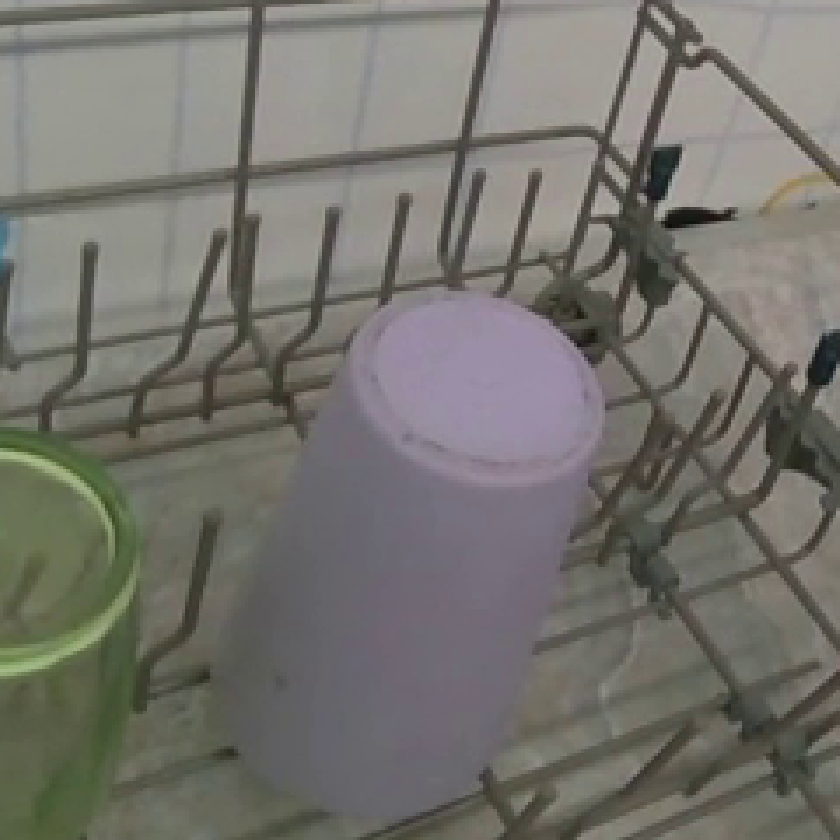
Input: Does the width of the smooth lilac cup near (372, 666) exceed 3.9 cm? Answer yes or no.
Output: yes
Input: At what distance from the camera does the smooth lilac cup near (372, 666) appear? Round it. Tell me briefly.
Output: About 33 cm from the camera.
